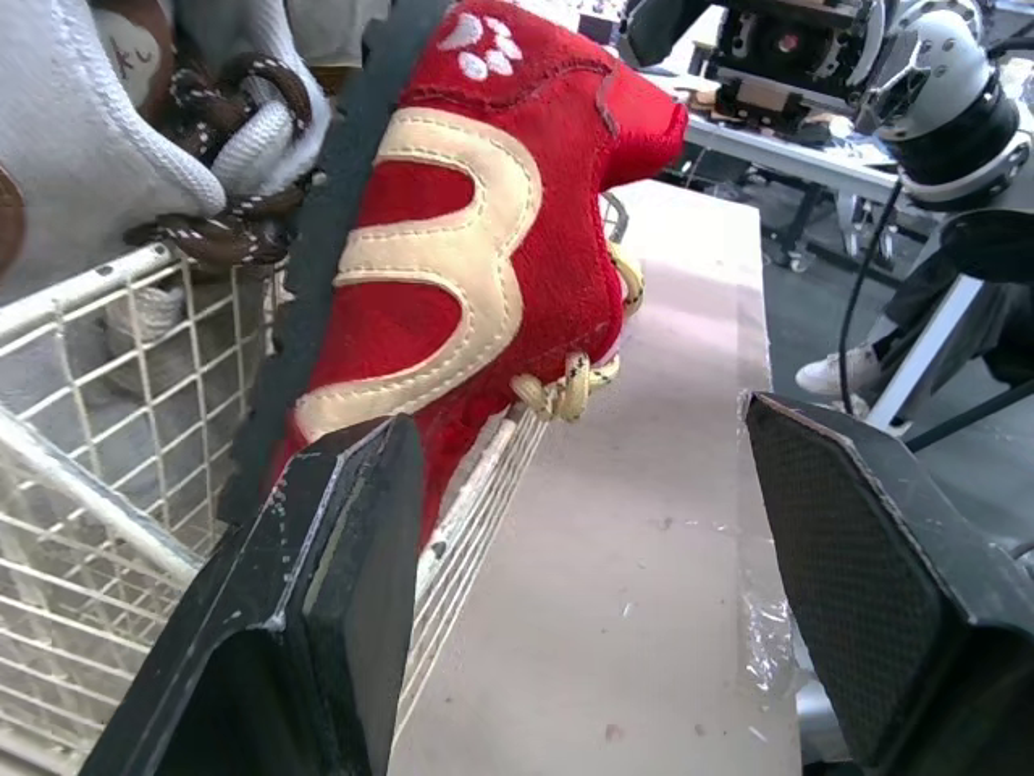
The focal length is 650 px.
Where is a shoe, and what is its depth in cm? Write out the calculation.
Location: (479, 298)
Edges: (356, 218), (609, 348)
Apparent span = sqrt((609 - 356)^2 + (348 - 218)^2) = 284 px
Physical span ≈ 5.8 cm
Depth = focal length * physical span / apparent span = 650 * 5.8 / 284 = 13.3 cm
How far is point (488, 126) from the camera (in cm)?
12.5
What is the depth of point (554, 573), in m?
0.24
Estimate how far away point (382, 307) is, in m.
0.13
